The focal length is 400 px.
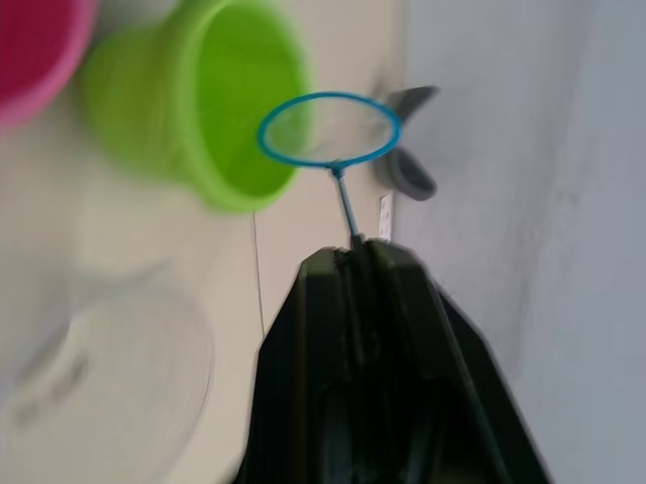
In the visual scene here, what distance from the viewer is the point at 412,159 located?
535 mm

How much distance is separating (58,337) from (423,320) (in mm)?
212

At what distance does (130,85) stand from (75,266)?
101 millimetres

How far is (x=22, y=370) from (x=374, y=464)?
204mm

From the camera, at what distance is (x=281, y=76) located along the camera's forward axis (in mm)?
215

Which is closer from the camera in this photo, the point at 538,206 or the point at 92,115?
the point at 92,115

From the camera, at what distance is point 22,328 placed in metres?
0.188

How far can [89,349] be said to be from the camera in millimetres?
219

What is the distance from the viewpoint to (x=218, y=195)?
0.586ft

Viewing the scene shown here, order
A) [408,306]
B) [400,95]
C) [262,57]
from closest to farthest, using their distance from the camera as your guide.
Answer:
1. [408,306]
2. [262,57]
3. [400,95]

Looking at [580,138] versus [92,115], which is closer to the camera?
[92,115]

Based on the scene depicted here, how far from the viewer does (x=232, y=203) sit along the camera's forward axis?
190 mm

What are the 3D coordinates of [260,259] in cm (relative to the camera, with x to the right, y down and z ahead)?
(-5.4, 1.8, 34.3)

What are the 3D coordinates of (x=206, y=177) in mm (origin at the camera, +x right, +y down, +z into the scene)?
(-50, -26, 169)

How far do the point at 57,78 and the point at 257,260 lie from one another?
8.96 inches

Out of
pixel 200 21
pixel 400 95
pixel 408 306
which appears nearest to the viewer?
pixel 408 306

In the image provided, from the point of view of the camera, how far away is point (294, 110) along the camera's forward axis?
173 millimetres

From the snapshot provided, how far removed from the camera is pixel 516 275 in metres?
0.633

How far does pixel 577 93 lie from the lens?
516 mm

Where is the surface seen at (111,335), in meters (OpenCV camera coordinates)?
(-0.123, 0.056, 0.228)

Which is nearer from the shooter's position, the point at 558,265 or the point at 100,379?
the point at 100,379

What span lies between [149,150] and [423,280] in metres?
0.150

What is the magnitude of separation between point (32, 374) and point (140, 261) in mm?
77
